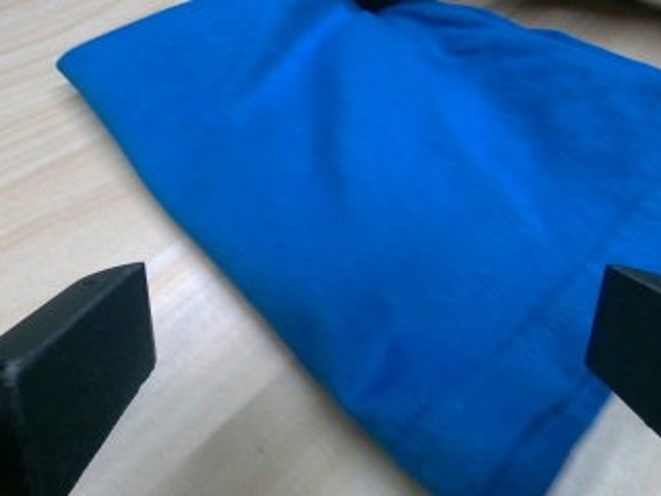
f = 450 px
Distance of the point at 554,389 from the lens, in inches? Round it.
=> About 5 inches.
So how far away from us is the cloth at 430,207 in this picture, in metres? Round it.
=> About 0.15 metres.
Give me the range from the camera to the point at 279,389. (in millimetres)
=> About 119 millimetres.
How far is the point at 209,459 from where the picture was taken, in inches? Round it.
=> About 4 inches.
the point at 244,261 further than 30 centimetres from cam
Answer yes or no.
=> No.
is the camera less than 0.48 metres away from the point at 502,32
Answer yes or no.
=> Yes.
